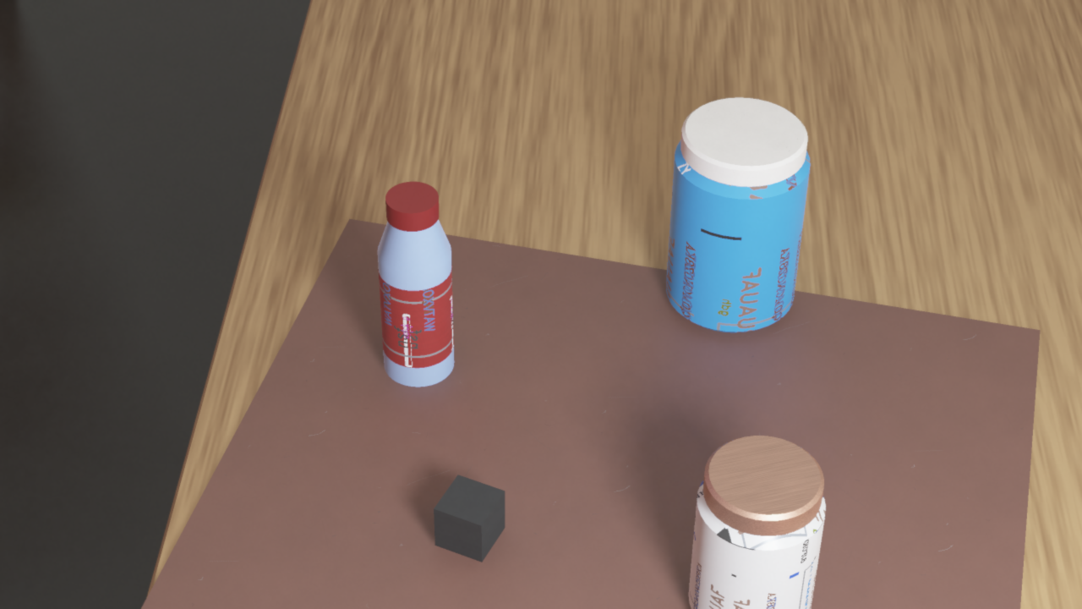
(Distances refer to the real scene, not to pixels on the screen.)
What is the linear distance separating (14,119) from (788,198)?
153.5cm

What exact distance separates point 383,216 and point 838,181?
0.311 metres

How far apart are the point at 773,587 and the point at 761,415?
185 millimetres

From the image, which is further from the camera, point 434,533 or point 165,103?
point 165,103

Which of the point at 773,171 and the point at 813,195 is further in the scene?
the point at 813,195

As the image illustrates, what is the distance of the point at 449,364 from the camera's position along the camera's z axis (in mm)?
1139

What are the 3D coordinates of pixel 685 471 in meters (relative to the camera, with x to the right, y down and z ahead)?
(0.082, 0.095, 1.083)

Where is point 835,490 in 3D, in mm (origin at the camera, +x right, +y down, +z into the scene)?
(166, 105, 1073)

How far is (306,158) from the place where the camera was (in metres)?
1.314

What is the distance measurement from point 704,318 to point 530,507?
0.599 ft

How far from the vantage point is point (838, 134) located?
1343 millimetres

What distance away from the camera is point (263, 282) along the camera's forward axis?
47.65 inches

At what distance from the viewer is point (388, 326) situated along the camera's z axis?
3.655ft

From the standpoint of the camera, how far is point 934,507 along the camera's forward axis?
41.87 inches

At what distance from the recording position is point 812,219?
1.266 metres

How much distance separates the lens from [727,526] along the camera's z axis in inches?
36.93

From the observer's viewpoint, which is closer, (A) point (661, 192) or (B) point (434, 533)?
(B) point (434, 533)

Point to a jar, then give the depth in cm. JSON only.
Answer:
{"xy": [737, 214], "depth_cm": 110.9}
